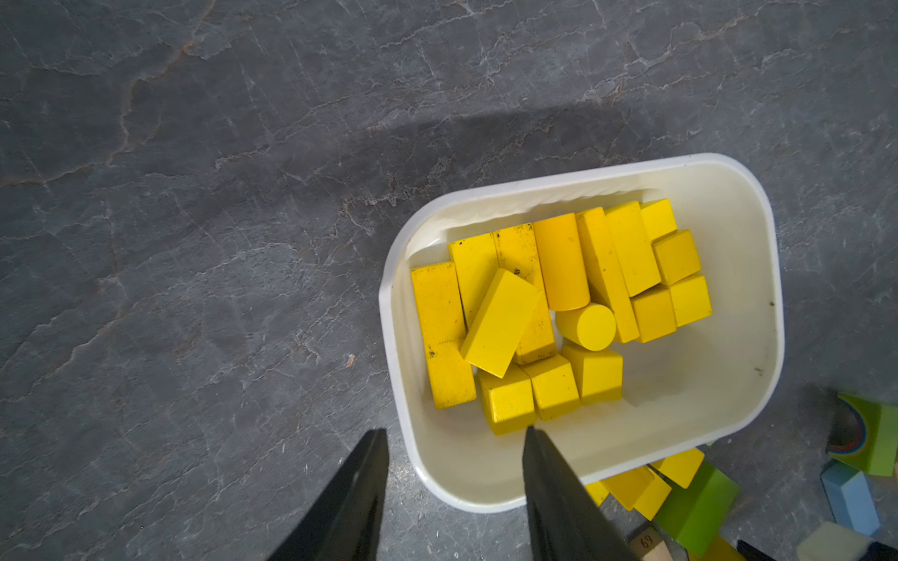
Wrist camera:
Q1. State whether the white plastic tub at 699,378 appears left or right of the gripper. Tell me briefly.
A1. That's right.

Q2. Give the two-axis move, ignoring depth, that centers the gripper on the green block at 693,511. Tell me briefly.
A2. Adjust 184mm right and 172mm down.

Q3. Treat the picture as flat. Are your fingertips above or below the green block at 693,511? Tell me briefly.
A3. The fingertips appear above the green block at 693,511 in the picture.

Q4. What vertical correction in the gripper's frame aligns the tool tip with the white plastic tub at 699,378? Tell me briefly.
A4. Shift 80mm down.

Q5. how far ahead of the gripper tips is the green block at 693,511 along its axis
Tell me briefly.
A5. Roughly 73mm.

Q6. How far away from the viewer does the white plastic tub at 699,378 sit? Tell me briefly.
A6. Approximately 229mm.

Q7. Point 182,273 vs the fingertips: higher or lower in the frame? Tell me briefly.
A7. Point 182,273 is higher in the frame.

